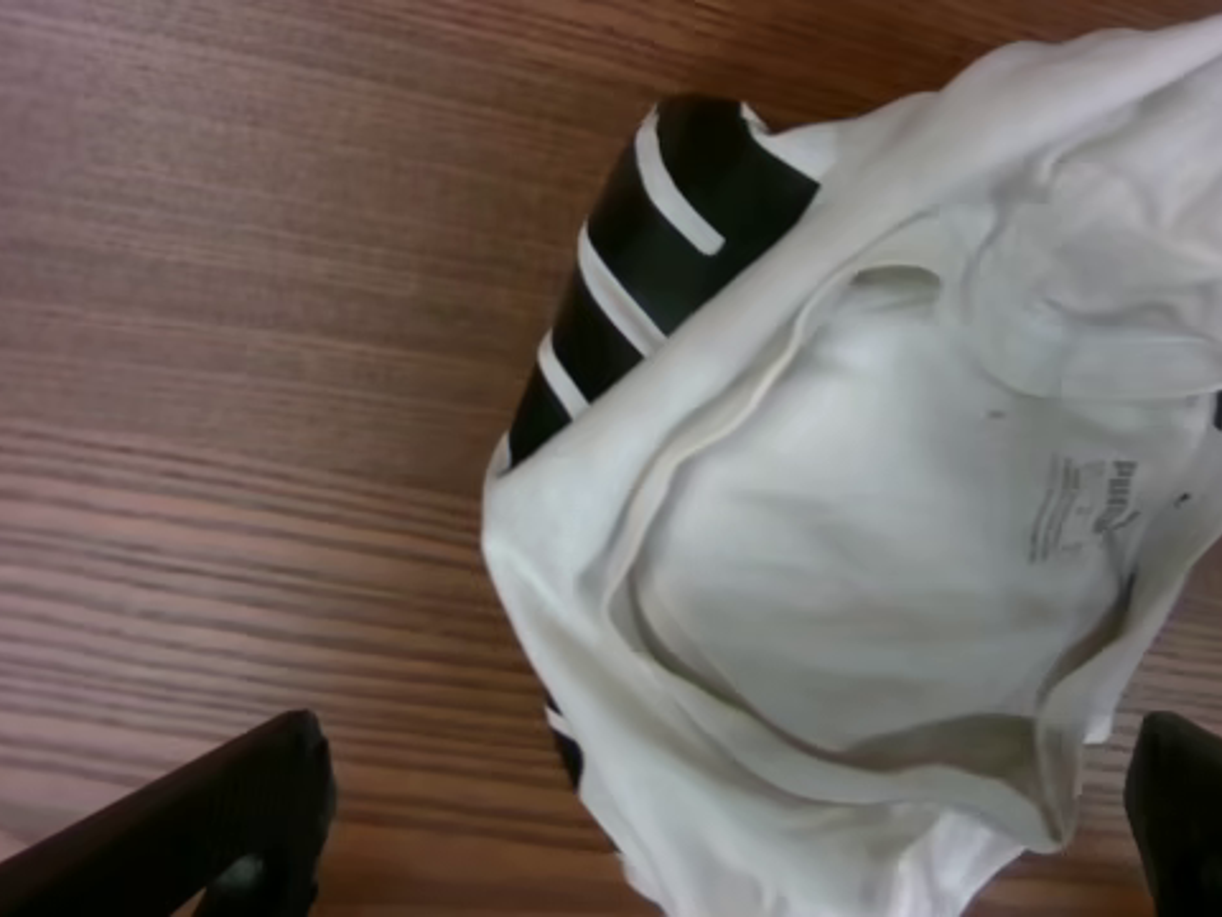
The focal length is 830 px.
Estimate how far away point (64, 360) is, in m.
0.209
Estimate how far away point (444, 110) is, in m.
0.208
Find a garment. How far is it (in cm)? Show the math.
Pixel: (879, 457)
Edges: (571, 288), (1214, 540)
Size in the image = sqrt((1214 - 571)^2 + (540 - 288)^2) = 691 px
Physical size ≈ 16.8 cm
Depth = focal length * physical size / size in the image = 830 * 16.8 / 691 = 20.2 cm
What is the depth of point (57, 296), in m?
0.205
